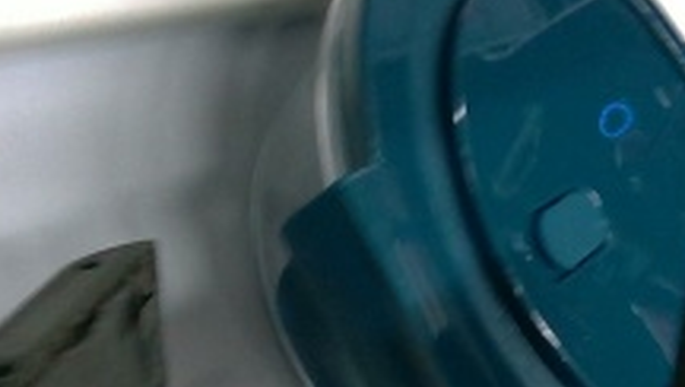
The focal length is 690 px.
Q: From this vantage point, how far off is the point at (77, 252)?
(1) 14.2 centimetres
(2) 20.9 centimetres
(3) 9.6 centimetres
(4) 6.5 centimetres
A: 1
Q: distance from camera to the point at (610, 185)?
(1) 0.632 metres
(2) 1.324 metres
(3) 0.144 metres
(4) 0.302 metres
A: 3
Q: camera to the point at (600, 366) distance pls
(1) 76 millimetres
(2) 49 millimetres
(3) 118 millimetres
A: 3
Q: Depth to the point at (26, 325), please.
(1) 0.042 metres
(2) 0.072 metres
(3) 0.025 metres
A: 2
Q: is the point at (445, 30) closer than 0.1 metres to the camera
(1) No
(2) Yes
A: 1
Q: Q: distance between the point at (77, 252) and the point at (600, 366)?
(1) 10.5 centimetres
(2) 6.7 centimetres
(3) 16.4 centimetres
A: 1
